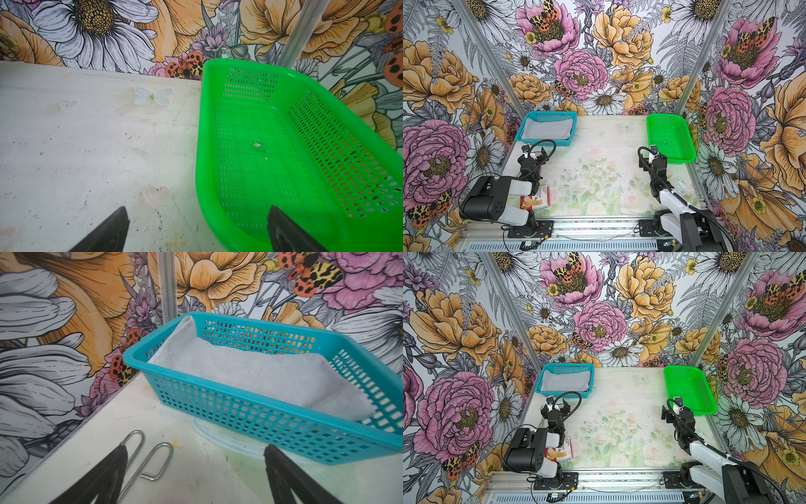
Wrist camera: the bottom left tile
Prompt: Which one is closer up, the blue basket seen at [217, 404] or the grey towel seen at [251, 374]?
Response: the blue basket

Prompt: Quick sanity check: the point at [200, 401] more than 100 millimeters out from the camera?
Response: yes

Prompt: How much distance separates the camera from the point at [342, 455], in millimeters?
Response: 162 millimeters

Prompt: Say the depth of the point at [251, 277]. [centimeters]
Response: 37.8 centimeters

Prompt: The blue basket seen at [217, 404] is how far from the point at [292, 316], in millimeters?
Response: 364 millimeters

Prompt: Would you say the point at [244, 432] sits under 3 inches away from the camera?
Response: no

